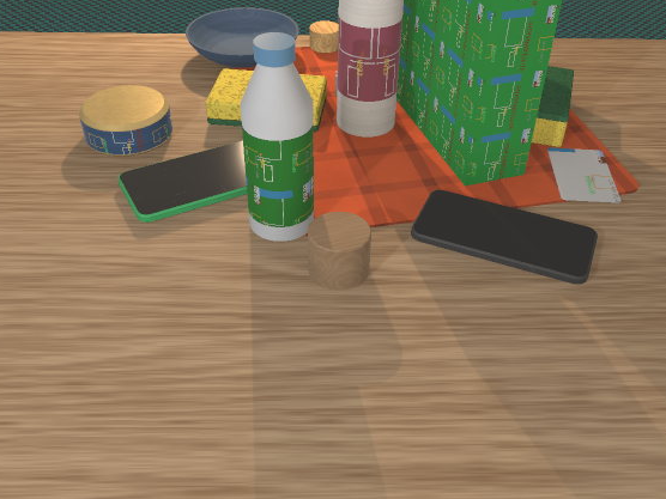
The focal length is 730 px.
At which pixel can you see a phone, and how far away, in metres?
(507, 236), 0.605 metres

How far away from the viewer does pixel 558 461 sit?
0.456 metres

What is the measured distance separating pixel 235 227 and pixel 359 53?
0.203 metres

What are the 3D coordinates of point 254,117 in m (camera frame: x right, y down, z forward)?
(-0.057, -0.097, 0.538)

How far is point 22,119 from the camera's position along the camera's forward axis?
757 mm

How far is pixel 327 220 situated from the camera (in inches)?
22.43

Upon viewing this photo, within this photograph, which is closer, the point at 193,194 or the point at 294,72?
the point at 294,72

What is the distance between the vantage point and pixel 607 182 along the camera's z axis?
0.678 m

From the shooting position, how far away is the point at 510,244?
1.958 ft

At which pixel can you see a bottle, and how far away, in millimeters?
[370,19], 654 millimeters

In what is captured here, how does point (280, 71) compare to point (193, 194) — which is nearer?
point (280, 71)

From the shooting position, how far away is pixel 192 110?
77.4 centimetres

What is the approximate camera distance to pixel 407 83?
75.0cm

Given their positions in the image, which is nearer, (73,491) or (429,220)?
(73,491)

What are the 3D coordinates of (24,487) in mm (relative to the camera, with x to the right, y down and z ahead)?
(-182, 141, 440)

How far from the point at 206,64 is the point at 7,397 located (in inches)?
19.19

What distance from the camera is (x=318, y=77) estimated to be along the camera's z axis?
0.774 m

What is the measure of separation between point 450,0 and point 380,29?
0.071 meters

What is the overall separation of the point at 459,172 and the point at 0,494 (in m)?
0.449

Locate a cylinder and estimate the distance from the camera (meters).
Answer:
[324,36], 0.862 meters

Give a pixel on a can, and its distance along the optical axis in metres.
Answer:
[126,120], 0.691 metres
